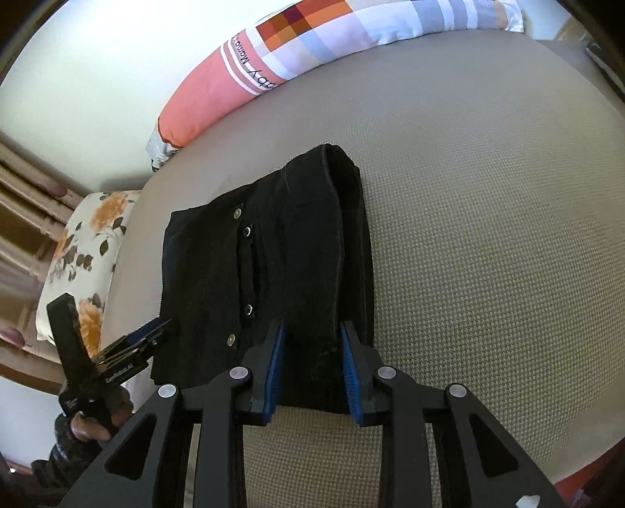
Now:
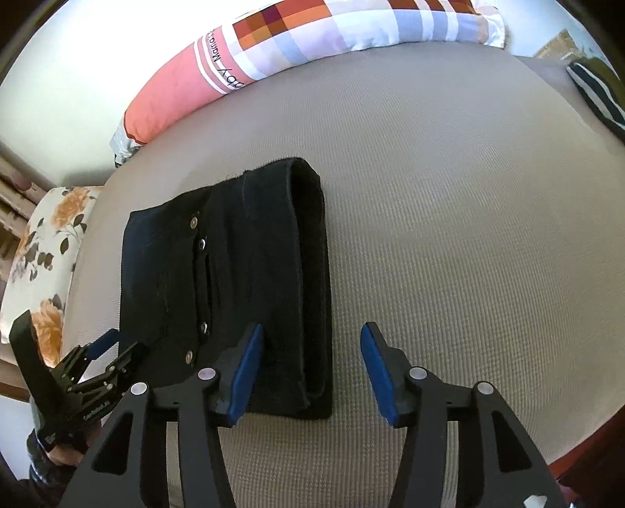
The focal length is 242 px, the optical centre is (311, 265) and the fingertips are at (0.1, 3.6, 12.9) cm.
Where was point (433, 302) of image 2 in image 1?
[472, 294]
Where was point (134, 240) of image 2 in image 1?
[175, 238]
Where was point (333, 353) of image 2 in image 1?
[372, 345]
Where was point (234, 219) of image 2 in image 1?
[278, 208]
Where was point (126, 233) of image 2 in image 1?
[167, 232]
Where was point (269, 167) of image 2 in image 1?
[307, 155]
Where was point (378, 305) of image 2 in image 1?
[417, 296]
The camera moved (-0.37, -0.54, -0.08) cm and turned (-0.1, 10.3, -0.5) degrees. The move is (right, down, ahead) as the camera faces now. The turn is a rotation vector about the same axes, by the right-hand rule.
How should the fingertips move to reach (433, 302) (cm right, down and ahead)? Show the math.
Match in image 1: (472, 294)
Lens distortion: too large to triangulate
Estimated depth ≈ 14.2 cm
Right of the camera ≈ 7.9 cm
Down from the camera ≈ 2.4 cm
Offset = (right, down, depth) - fingertips = (7.9, 2.4, 14.2) - (0.1, 3.6, 12.9) = (7.8, -1.2, 1.3) cm
Between the fingers? no
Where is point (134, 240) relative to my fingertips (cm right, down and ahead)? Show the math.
Match in image 1: (175, 238)
Lens distortion: too large to triangulate
Estimated depth ≈ 22.1 cm
Right of the camera ≈ -20.3 cm
Down from the camera ≈ -2.9 cm
Offset = (right, down, depth) - fingertips = (-20.3, -2.9, 22.1) - (0.1, 3.6, 12.9) = (-20.4, -6.5, 9.2) cm
Between the fingers? no
